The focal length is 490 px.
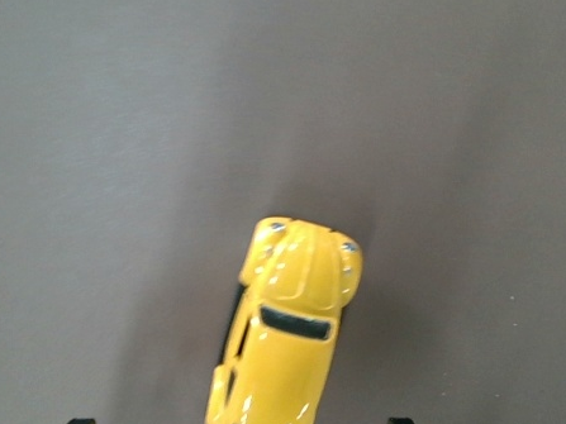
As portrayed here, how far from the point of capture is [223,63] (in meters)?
0.21

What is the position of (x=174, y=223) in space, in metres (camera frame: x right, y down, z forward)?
(-0.047, 0.005, 0.209)

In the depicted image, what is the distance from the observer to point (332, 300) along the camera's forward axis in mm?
192

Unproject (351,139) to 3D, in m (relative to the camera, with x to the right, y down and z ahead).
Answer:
(0.029, -0.031, 0.215)

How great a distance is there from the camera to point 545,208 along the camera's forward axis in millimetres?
227

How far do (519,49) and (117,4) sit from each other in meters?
0.17

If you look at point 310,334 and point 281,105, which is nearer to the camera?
point 310,334

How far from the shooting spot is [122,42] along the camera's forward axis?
0.20m

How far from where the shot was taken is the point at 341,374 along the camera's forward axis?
22.2cm

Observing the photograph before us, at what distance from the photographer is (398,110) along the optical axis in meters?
0.22

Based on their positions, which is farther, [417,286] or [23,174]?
[417,286]

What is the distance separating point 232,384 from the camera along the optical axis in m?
0.19

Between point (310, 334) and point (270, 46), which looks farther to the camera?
point (270, 46)

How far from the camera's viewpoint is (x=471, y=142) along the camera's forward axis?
221 mm

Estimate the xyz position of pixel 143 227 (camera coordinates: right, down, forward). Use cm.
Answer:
(-5.9, 0.7, 20.8)

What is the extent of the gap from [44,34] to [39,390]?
15.0 cm

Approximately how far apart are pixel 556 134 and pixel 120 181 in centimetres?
19.4

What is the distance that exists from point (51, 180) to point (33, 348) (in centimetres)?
7.3

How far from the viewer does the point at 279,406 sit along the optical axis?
18.5 cm

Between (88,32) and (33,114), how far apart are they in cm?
4.0

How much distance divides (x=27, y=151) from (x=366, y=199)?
144 millimetres
